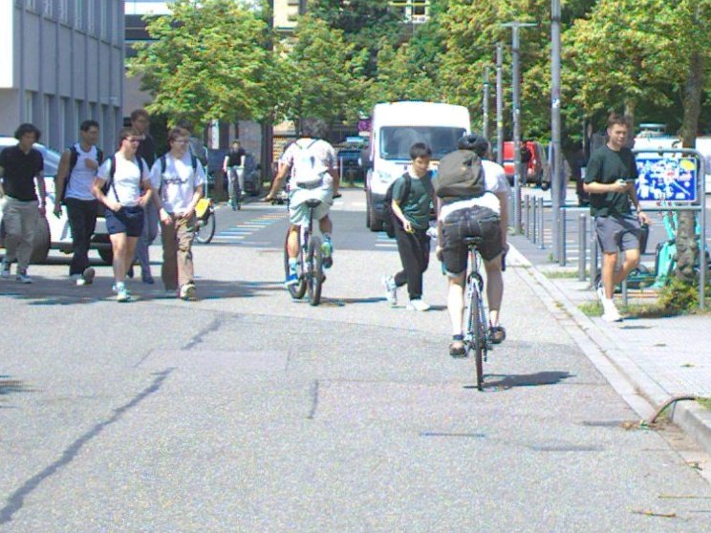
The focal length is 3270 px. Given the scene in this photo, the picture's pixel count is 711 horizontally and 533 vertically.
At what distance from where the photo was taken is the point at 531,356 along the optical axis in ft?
83.0

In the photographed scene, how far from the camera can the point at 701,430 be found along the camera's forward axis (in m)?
19.0

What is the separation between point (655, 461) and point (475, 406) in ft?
13.1

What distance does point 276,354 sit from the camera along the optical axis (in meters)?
24.9

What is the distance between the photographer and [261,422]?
19123 millimetres

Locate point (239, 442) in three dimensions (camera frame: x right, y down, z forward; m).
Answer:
(-0.62, 0.94, 17.59)

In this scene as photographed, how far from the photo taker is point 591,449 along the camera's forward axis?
17.7 meters

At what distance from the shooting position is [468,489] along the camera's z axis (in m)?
15.1

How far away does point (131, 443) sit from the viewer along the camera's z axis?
57.2ft

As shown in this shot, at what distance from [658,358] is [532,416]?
5.46m

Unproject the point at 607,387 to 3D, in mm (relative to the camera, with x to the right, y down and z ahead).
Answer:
(1722, 824, 22378)

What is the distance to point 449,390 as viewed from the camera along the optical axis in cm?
2171

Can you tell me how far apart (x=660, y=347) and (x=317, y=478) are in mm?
11157

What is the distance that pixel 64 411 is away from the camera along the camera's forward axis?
63.9 ft

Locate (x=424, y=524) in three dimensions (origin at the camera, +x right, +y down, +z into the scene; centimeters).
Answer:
(29, 107, 1361)
